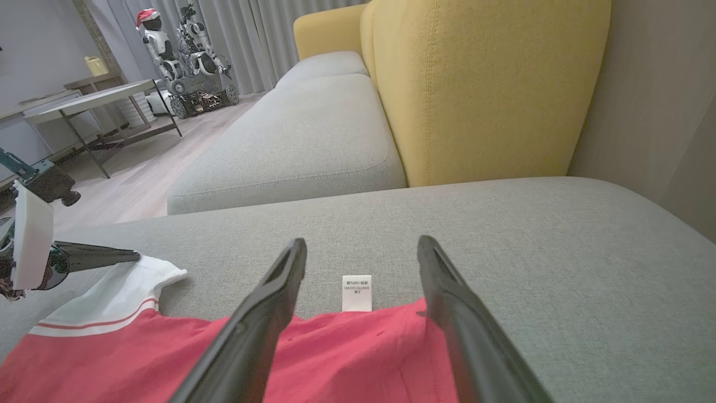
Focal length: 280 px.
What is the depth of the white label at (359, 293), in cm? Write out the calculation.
Real span ≈ 2.6 cm
Edge pixels: (342, 293), (372, 293)
Apparent span = 372 - 342 = 30 px
Distance from the camera = focal length * real span / apparent span = 280 * 2.6 / 30 = 24.3 cm
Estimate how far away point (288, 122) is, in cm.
79.1
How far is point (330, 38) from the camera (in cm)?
239.2
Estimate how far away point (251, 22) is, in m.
3.006
